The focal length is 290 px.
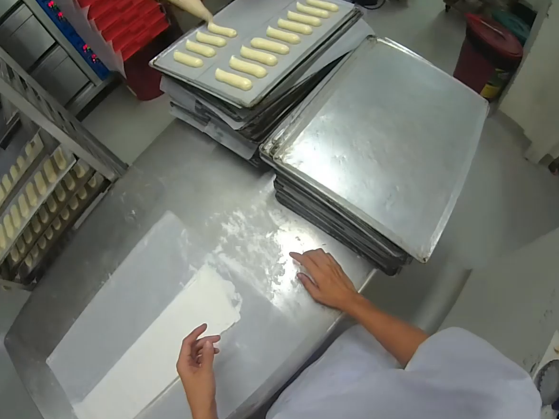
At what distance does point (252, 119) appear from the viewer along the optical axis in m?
0.56

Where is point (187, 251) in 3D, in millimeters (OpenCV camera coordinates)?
(-212, 97, 651)

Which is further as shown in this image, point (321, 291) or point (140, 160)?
point (140, 160)

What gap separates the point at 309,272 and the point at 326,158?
218mm

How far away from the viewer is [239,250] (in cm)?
63.9

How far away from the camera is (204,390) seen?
368mm

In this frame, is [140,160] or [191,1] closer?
[191,1]

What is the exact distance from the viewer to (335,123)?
54.3 cm

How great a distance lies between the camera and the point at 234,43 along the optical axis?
597mm

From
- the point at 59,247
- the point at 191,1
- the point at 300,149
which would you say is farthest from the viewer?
the point at 59,247

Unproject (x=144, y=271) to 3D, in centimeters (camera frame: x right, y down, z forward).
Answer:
(-32.1, 15.0, 63.3)

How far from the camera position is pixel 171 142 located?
30.65 inches

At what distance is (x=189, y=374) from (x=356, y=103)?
0.59 m

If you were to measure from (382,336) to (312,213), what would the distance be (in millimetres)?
290

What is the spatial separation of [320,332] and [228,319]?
0.19 metres

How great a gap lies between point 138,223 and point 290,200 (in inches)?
15.40

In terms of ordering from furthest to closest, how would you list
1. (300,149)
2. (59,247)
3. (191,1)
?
(59,247)
(191,1)
(300,149)

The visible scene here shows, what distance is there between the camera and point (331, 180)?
500 mm

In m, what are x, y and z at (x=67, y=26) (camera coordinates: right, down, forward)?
(-1.345, -1.261, 1.260)

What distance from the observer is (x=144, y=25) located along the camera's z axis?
1.31 meters

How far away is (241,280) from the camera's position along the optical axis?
614 mm

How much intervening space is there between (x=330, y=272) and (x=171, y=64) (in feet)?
1.90
